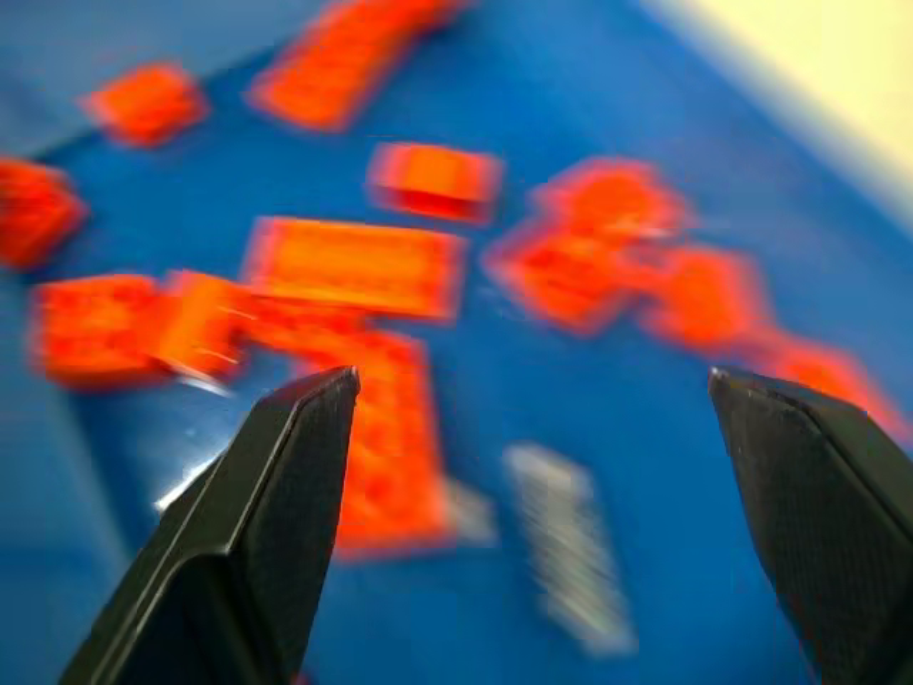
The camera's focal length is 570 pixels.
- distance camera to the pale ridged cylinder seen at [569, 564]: 14.8 centimetres
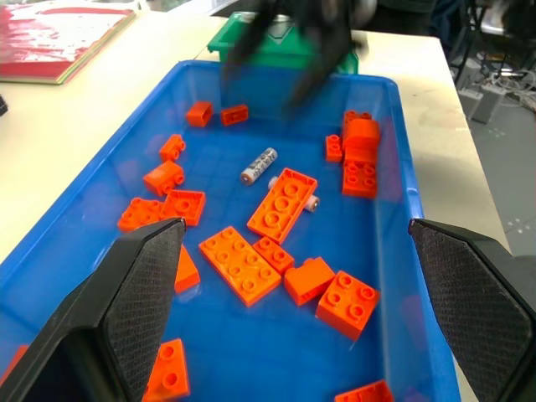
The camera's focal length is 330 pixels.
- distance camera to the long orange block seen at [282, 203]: 26.9 centimetres
